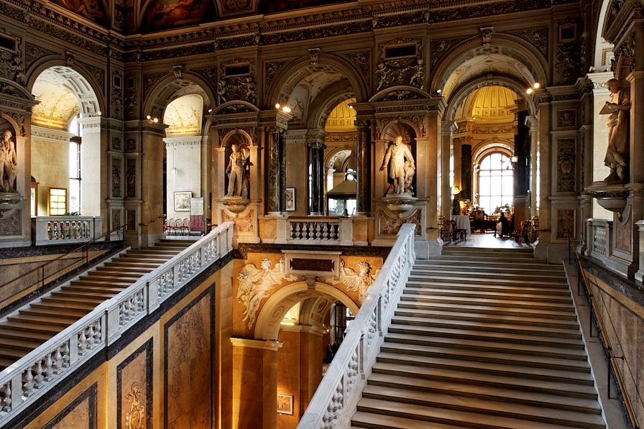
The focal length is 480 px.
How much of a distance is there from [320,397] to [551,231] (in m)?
7.31

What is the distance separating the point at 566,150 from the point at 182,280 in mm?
9305

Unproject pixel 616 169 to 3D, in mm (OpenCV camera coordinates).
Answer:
(4248, -654, 6898)

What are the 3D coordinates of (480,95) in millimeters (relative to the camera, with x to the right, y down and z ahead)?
(7715, -5773, 23266)

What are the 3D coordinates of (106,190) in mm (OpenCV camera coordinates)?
(-6394, -704, 14195)

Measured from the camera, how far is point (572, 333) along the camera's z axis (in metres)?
7.85

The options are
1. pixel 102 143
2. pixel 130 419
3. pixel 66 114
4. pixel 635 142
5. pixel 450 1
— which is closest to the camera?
pixel 635 142

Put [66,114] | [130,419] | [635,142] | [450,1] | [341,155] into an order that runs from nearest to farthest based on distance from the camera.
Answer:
[635,142] < [130,419] < [450,1] < [66,114] < [341,155]

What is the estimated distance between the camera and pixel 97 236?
1356 centimetres

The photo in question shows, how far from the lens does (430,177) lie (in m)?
11.9

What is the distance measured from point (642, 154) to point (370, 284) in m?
6.75

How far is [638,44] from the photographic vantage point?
21.2 feet

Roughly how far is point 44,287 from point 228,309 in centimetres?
450

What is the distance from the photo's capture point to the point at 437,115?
38.9ft

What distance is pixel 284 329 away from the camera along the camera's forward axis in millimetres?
16453

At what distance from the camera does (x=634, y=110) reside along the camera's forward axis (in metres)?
6.52

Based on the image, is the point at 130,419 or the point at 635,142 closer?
the point at 635,142

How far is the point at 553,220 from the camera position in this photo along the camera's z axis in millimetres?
10961

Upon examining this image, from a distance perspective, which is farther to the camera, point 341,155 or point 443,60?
point 341,155

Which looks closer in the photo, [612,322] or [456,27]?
[612,322]

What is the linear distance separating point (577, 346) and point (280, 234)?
7.42 m

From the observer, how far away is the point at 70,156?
17.9 m

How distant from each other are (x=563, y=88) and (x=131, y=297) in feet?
34.0
